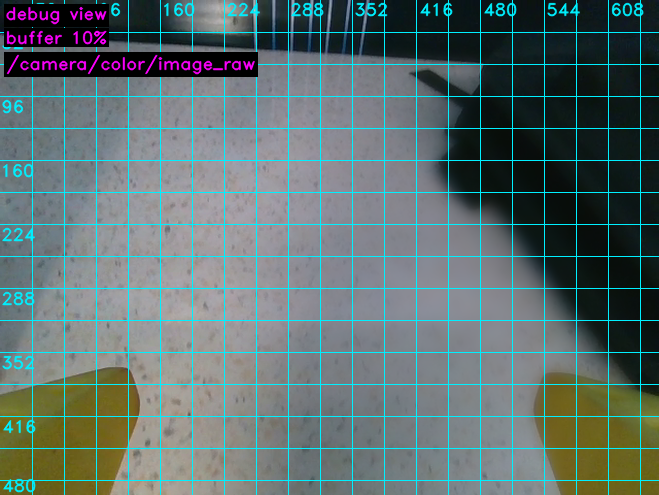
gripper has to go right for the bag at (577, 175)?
yep

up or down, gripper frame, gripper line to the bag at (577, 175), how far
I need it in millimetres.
up: 13 mm

